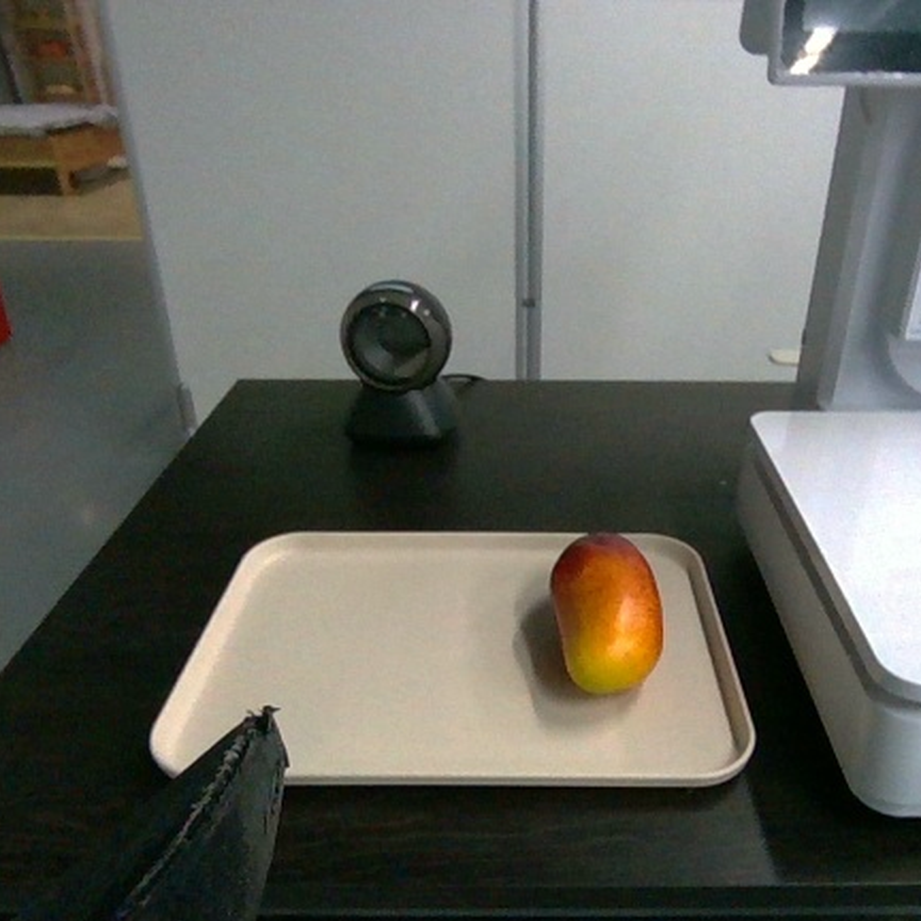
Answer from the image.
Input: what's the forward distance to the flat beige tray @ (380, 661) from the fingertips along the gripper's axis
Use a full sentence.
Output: For the fingertips to be even with the flat beige tray @ (380, 661), the arm must advance 312mm.
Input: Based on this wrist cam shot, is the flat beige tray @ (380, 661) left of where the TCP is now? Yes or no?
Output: yes
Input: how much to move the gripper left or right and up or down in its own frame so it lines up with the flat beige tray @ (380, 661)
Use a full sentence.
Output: The in-plane displacement from the gripper axis to the flat beige tray @ (380, 661) amounts to 104mm left and 248mm down.
